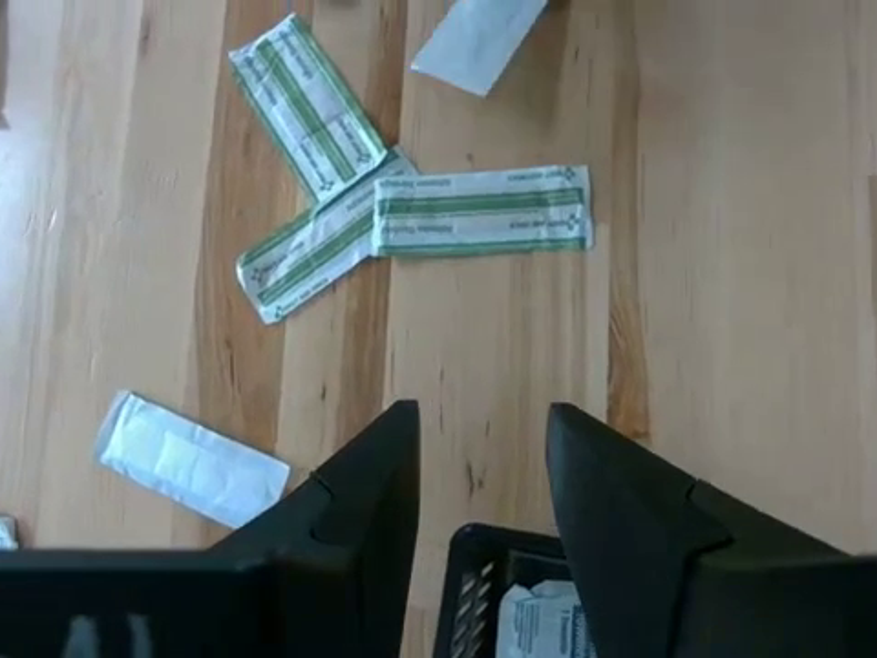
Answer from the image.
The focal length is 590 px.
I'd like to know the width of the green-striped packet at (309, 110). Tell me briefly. That'd be about 4.0 cm.
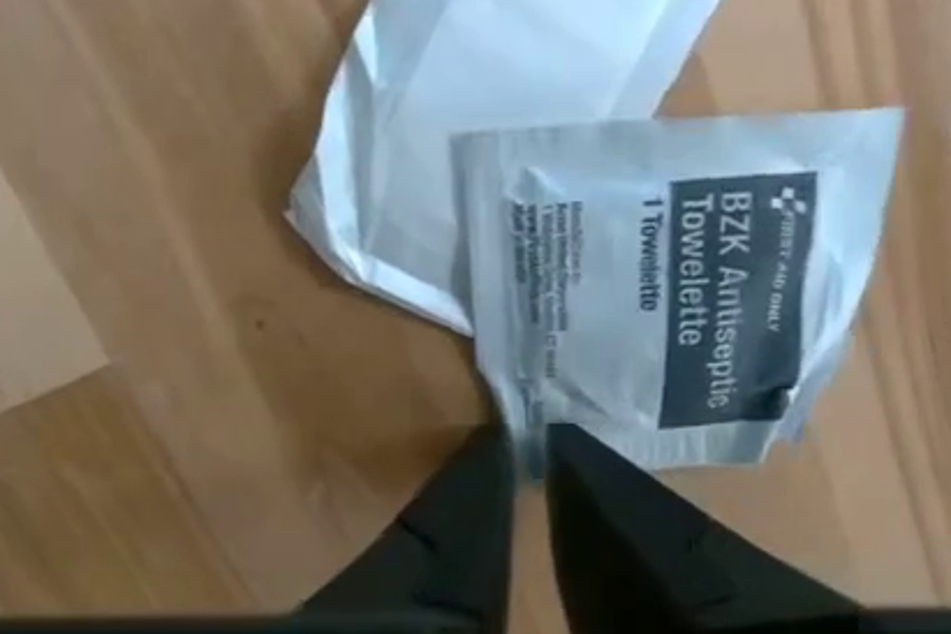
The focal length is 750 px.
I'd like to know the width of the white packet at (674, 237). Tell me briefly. That'd be about 5.7 cm.
